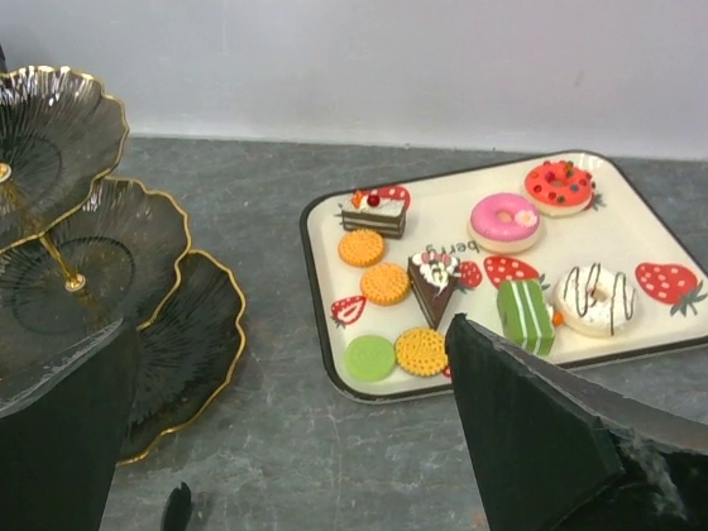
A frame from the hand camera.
To put the pink donut at (503,224) where the tray at (615,235) is, should it go right or left in the photo? right
The direction from the green cake slice to the pink donut at (503,224) in the image: down or up? up
Would the red donut at (559,186) be narrow enough for fingers opened to 3 cm? no
If the robot picked up the red donut at (559,186) and carried it over to the green cake slice, would it move up or down in the image? down
how far and which way, in camera directions (left/right, up/down, forward/back), is the red donut at (559,186) from the tray at (615,235)? No need to be exact. 4 cm left, 5 cm up, 3 cm forward
Is the pink donut at (503,224) too wide for the fingers, given they open to 2.8 cm? yes
